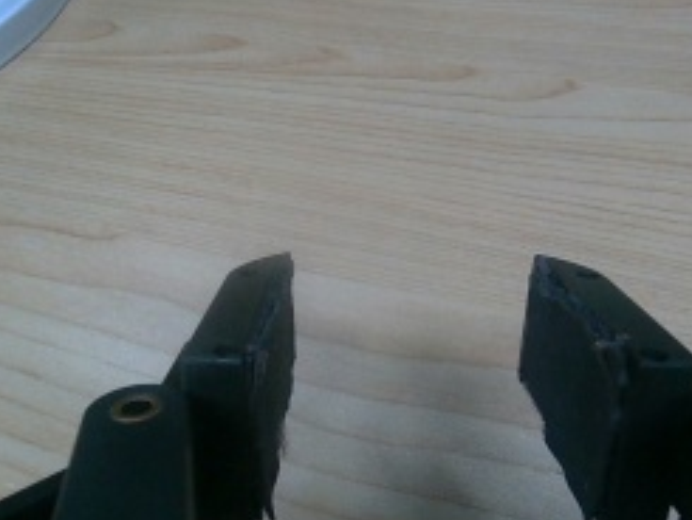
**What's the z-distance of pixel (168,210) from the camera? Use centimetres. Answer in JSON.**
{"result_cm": 17.7}

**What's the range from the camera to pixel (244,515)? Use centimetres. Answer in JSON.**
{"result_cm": 7.6}

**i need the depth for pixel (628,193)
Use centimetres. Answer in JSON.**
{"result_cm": 17.5}

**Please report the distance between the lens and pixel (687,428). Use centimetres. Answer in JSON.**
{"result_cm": 7.2}

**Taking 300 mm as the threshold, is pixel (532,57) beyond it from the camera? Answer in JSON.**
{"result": false}

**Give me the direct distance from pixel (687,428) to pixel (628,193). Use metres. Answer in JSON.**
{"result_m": 0.117}

